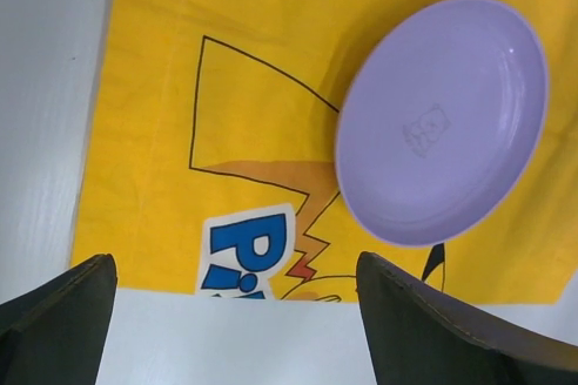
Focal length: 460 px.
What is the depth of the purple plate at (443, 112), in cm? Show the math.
Real size ≈ 19.8 cm
Edge pixels: (368, 230), (515, 10)
Size in pixels = √((515 - 368)² + (230 - 10)²) = 265 px
Distance from the camera = focal length · real size / size in pixels = 460 · 19.8 / 265 = 34.4 cm
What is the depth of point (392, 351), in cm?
11.5
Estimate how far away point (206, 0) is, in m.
0.289
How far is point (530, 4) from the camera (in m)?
0.366
